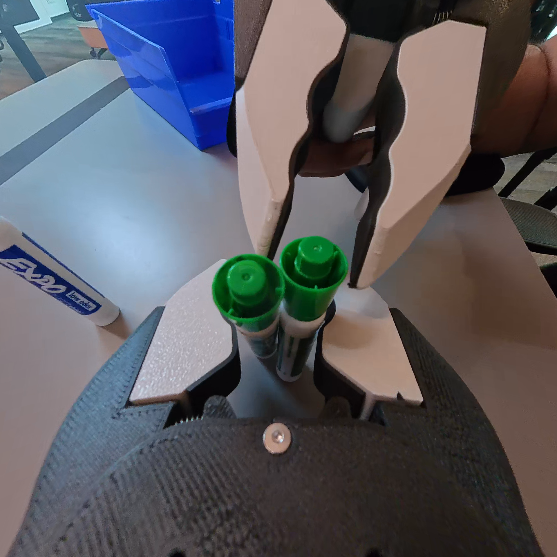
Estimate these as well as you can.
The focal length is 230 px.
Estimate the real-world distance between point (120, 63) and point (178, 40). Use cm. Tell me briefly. Between point (120, 63) and point (178, 40), the distance is 11.5 centimetres.
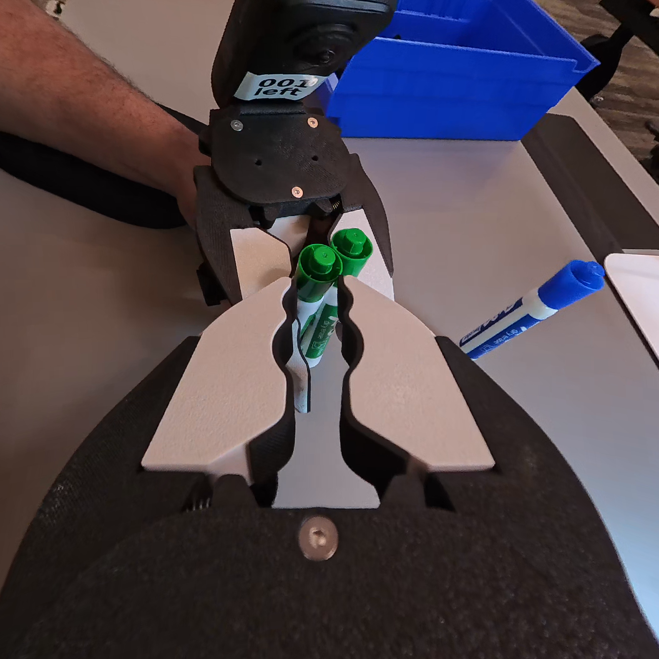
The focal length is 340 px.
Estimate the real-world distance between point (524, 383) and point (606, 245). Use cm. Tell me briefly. Between point (524, 383) and point (606, 245), the distance is 23.2 centimetres.
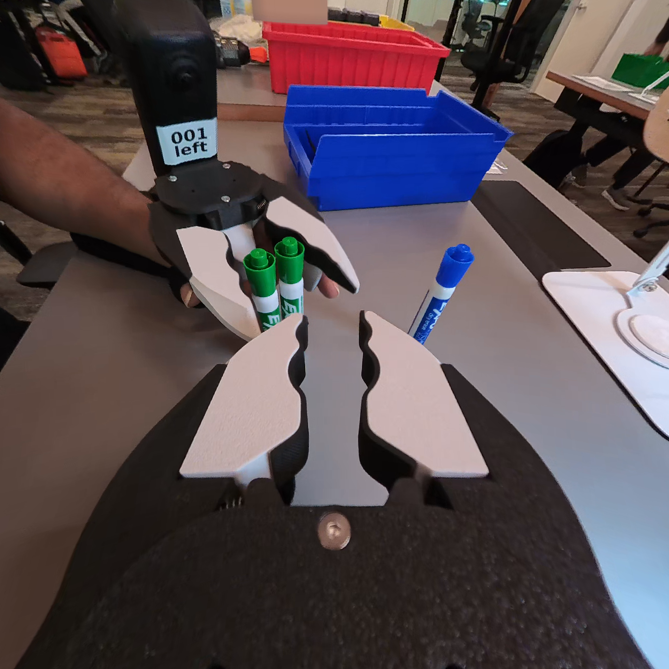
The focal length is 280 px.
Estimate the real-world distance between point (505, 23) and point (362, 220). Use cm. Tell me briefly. Between point (505, 23) and point (362, 220), the distance is 331.1 centimetres.
